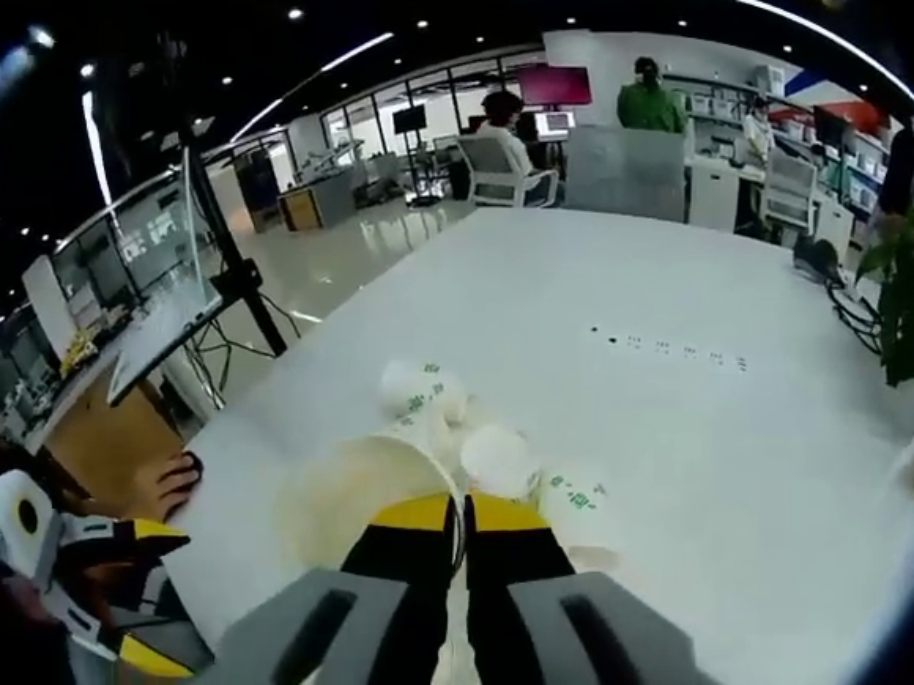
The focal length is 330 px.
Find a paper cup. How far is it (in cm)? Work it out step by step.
Pixel: (412, 385)
Endpoints: (380, 385), (467, 396)
Apparent size = √((467 - 380)² + (396 - 385)²) = 88 px
Actual size ≈ 9.5 cm
Depth = focal length · actual size / apparent size = 330 · 9.5 / 88 = 35.6 cm
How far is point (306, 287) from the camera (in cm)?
273.7
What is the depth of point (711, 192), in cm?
167.7
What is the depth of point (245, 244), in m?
5.251
